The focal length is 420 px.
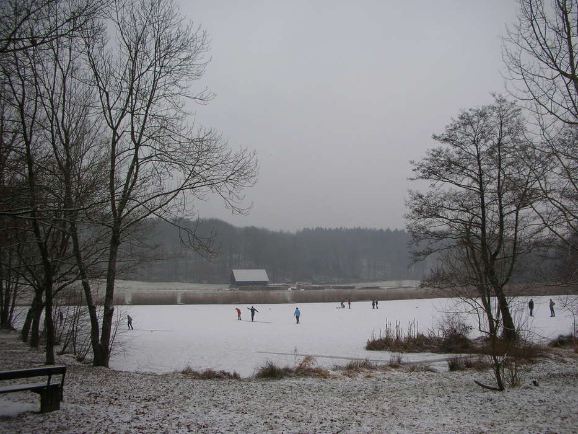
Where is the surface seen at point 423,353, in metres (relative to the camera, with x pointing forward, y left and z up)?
(18.72, -5.95, -6.04)

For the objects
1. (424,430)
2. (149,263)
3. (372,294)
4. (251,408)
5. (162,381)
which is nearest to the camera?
(424,430)

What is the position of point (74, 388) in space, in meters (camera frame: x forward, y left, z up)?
(8.84, 4.48, -3.58)

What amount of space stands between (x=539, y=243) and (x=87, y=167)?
41.7ft

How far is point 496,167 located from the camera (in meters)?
16.6

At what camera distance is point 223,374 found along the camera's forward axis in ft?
41.6

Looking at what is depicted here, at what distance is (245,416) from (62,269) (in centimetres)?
1504

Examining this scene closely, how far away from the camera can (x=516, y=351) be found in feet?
32.3

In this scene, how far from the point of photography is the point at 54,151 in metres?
11.3

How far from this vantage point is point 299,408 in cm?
769

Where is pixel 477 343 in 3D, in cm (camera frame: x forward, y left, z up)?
(1973, -878, -591)

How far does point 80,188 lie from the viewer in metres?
8.70

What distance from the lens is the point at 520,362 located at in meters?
11.7

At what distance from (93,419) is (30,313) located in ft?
46.2

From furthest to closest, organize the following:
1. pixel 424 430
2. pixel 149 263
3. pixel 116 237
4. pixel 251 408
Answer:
pixel 149 263, pixel 116 237, pixel 251 408, pixel 424 430

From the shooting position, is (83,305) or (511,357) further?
(83,305)

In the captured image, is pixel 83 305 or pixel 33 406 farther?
pixel 83 305

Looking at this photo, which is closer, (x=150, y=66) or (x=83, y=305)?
(x=150, y=66)

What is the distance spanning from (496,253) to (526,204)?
311 inches

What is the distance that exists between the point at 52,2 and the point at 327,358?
15.5 meters

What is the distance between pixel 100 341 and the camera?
564 inches

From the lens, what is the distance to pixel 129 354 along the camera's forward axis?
1875cm

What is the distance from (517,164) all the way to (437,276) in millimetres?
4952
